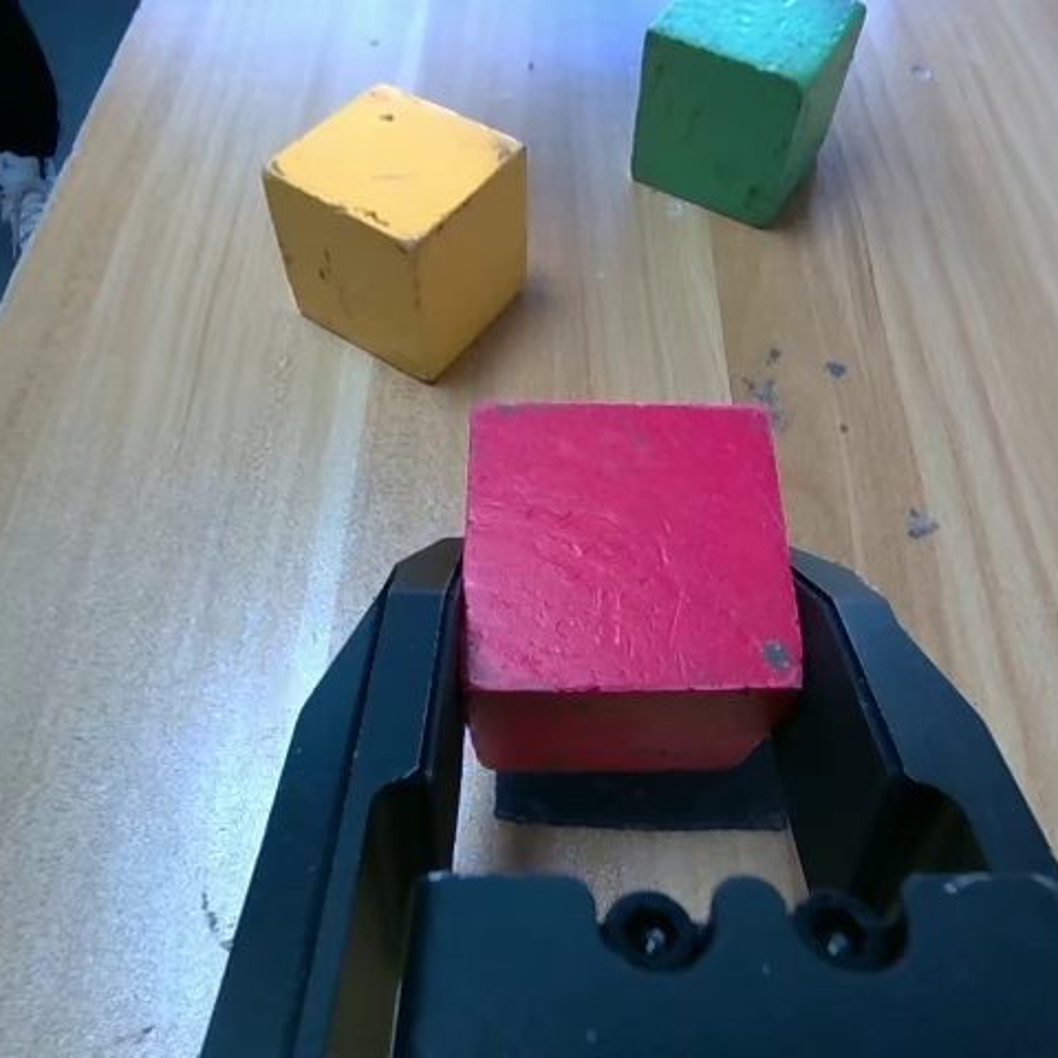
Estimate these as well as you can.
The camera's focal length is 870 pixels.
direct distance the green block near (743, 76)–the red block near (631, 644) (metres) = 0.149
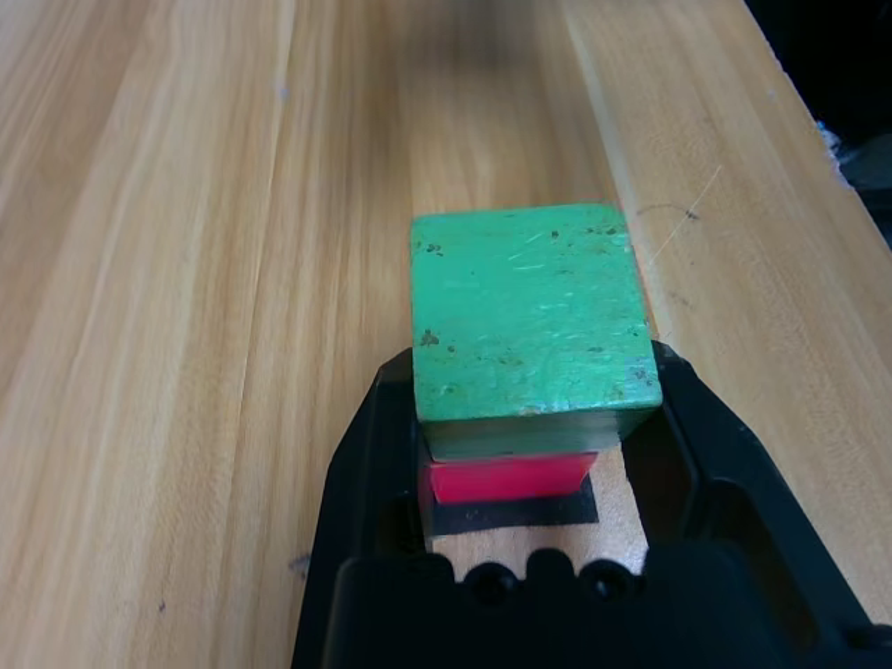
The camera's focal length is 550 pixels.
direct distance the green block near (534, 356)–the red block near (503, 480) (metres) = 0.053
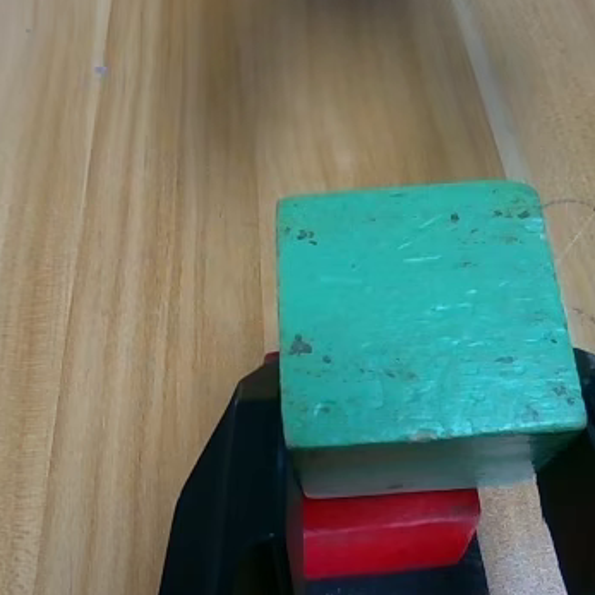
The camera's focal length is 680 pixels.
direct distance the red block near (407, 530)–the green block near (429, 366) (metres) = 0.045
